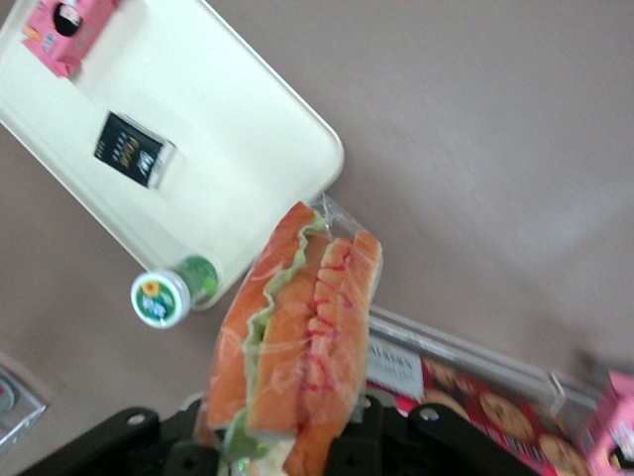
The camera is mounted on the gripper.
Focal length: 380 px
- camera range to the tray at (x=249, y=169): 411 millimetres
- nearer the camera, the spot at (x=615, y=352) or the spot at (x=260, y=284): the spot at (x=260, y=284)
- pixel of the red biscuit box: (x=475, y=398)
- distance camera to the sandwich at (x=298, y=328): 113 millimetres
